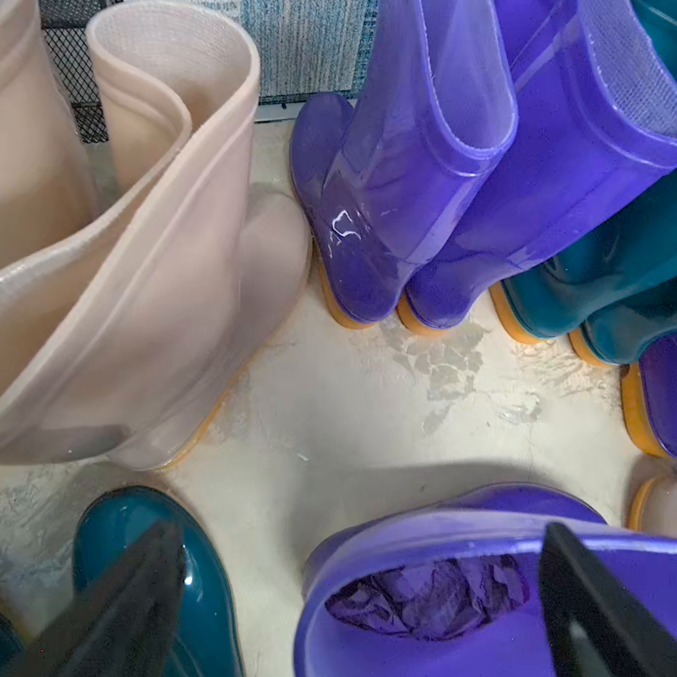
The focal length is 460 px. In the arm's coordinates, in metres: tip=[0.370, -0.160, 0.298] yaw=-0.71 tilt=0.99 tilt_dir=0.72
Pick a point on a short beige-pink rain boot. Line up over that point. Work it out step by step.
Short beige-pink rain boot: pixel (89, 354)
Going straight down, the gripper lands at: (286, 554)
Gap right in the image ≈ -0.074 m
Gap up in the image ≈ 0.046 m
Image right, in the arm's axes = (cos(yaw), sin(yaw)) = (cos(-0.71), sin(-0.71)) = (0.758, -0.652)
Image up, in the arm's axes = (-sin(yaw), cos(yaw)) = (0.652, 0.758)
Move = gap right · image right + gap up · image up = -0.074 · (0.758, -0.652) + 0.046 · (0.652, 0.758) = (-0.026, 0.083) m
Goal = tip + move = (0.370, -0.160) + (-0.026, 0.083) = (0.344, -0.077) m
Length of the move = √((-0.026)² + 0.083²) = 0.087 m
Lined up already (within 0.02 m)? 0.087 ≥ 0.02, so no
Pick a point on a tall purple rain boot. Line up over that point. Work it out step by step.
Tall purple rain boot: pixel (392, 161)
Going straight down, the gripper lands at: (286, 554)
Gap right in the image ≈ 0.029 m
Gap up in the image ≈ 0.164 m
Image right, in the arm's axes = (cos(yaw), sin(yaw)) = (cos(-0.71), sin(-0.71)) = (0.758, -0.652)
Image up, in the arm's axes = (-sin(yaw), cos(yaw)) = (0.652, 0.758)
Move = gap right · image right + gap up · image up = 0.029 · (0.758, -0.652) + 0.164 · (0.652, 0.758) = (0.129, 0.105) m
Goal = tip + move = (0.370, -0.160) + (0.129, 0.105) = (0.499, -0.055) m
Length of the move = √(0.129² + 0.105²) = 0.166 m
Lined up already (within 0.02 m)? 0.166 ≥ 0.02, so no
